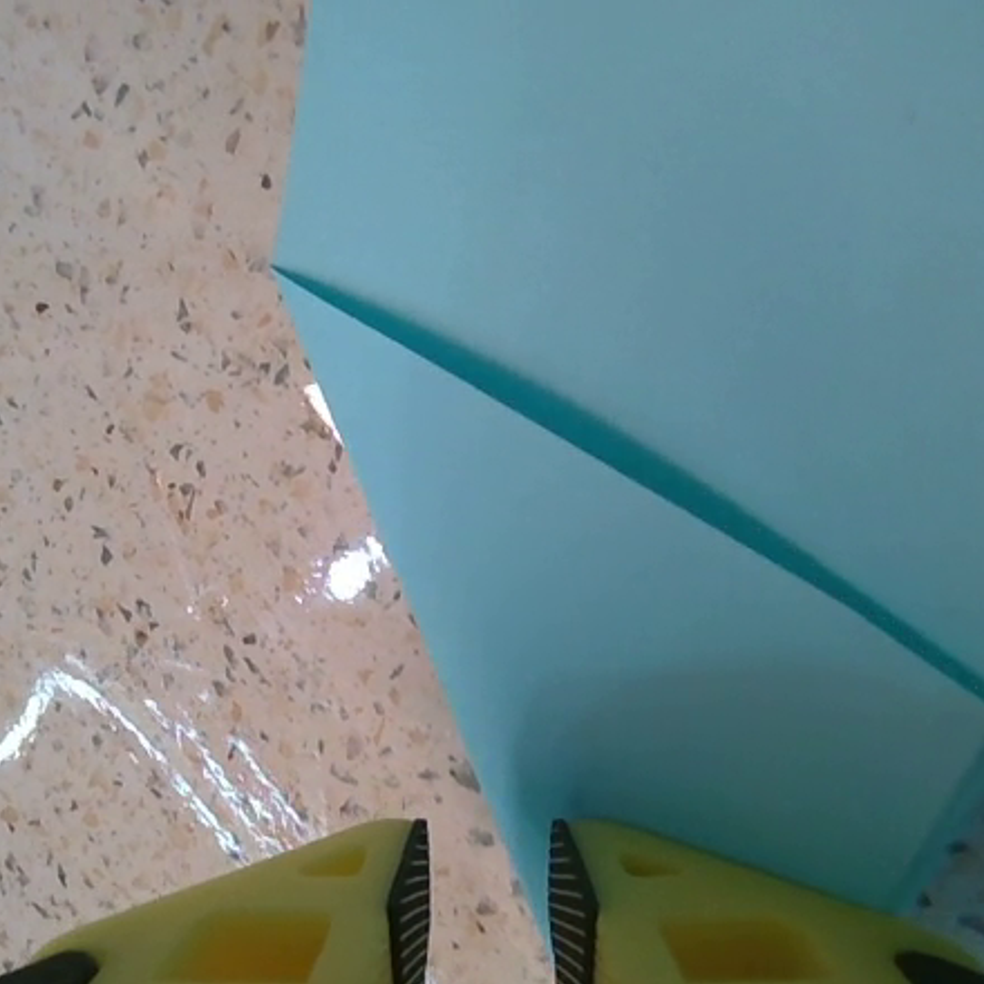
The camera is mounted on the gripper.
**If I'm the end effector, what's the offset to the light-blue paper plane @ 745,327 from my fingertips, in cm?**
I can touch the light-blue paper plane with my fingertips by moving 2.2 cm to the right, 5.5 cm up and 0.7 cm forward.

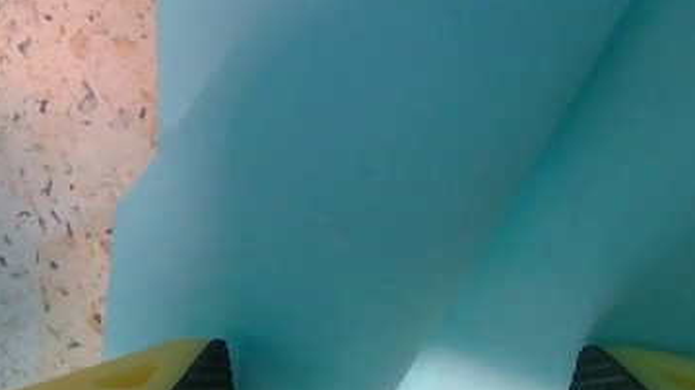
**If I'm the end effector, what's the offset to the paper @ 389,20 from my fingertips, in cm?**
I can touch the paper @ 389,20 with my fingertips by moving 0.3 cm to the left, 4.0 cm up and 1.6 cm forward.

